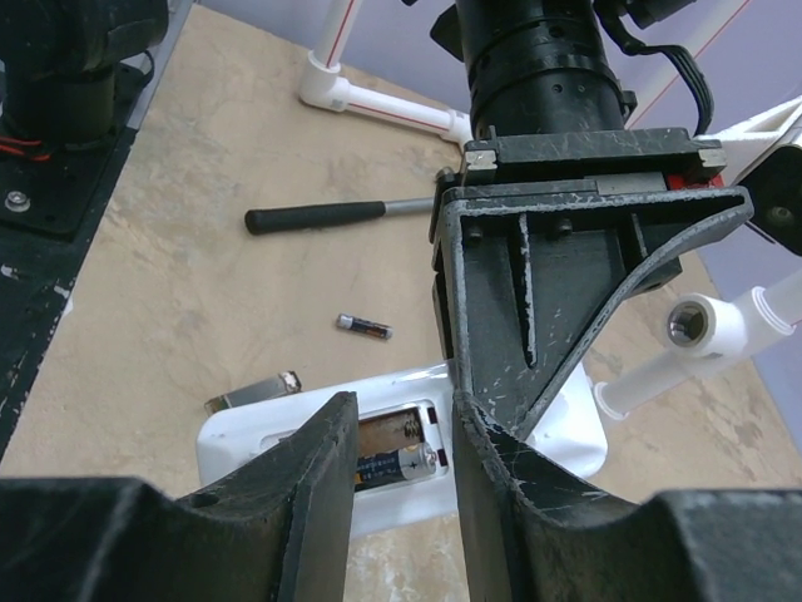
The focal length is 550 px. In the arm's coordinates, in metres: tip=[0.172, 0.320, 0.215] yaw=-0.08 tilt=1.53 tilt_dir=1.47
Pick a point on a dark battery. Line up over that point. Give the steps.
Dark battery: pixel (404, 464)
Going straight down, the gripper lands at: (247, 581)
Offset right in the picture: about 0.012 m
Offset up in the picture: about -0.003 m
Picture right, in the arm's axes = (cos(yaw), sin(yaw)) = (cos(-0.08), sin(-0.08)) = (0.997, -0.080)
Picture up, in the arm's axes = (-sin(yaw), cos(yaw)) = (0.080, 0.997)
Move = offset right * picture right + offset up * picture up = 0.012 * (0.997, -0.080) + (-0.003) * (0.080, 0.997) = (0.012, -0.004) m
Target = tip + move = (0.172, 0.320) + (0.012, -0.004) = (0.184, 0.316) m
Length of the move = sqrt(0.012^2 + (-0.004)^2) = 0.013 m
Lined up before the move (within 0.02 m)? 0.013 < 0.02, so yes
